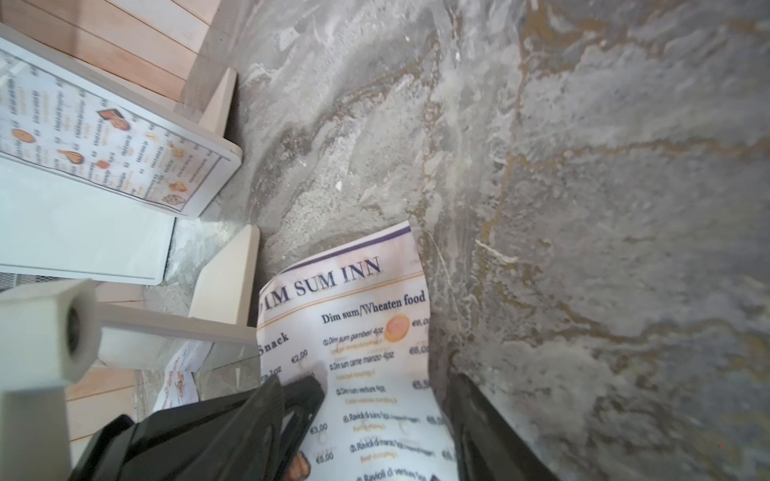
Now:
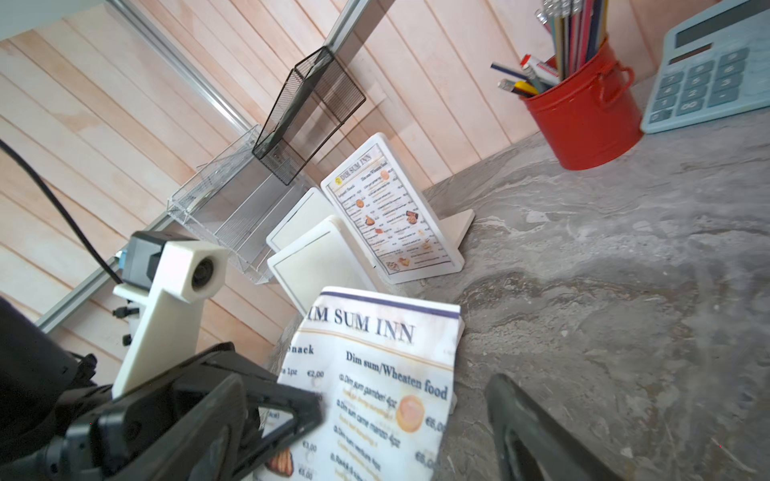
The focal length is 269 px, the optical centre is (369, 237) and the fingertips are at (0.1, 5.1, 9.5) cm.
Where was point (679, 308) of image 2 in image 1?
[426, 82]
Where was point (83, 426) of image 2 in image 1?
out of view
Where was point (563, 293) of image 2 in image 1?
[328, 131]
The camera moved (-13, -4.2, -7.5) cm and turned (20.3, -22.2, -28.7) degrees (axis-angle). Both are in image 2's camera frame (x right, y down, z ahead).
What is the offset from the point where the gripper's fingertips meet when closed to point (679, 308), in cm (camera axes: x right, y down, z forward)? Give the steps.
Same point in image 1: (426, 82)
Lens distortion: small
With the camera's turn undone = (426, 82) rotated by (-20.3, 22.2, 28.7) degrees = (589, 245)
Parallax in x = 589 − 679 = -90 px
Pixels from centre = 589 − 369 = 220 px
Depth = (focal length × move right − pixels from centre × move ahead) ÷ parallax = (269 × (-13) − 220 × (-7.5)) ÷ (-90) = (-3497 − (-1650)) ÷ (-90) = -1847 ÷ (-90) = 20.5 cm
Right of the camera ≈ 23.7 cm
Down from the camera ≈ 5.1 cm
From the fingertips = (right, down, depth) − fingertips = (23.7, 5.1, 20.5) − (0.1, 5.1, 9.5) = (23.6, 0.0, 11.0) cm
Between the fingers? no
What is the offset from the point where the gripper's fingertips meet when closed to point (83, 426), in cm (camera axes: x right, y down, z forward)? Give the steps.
Same point in image 1: out of view, so can't triangulate
Depth ≈ 11.3 cm
Right of the camera ≈ -12.0 cm
Down from the camera ≈ 7.5 cm
From the fingertips = (right, down, depth) − fingertips = (-12.0, 7.5, 11.3) − (0.1, 5.1, 9.5) = (-12.1, 2.4, 1.8) cm
Between the fingers? no
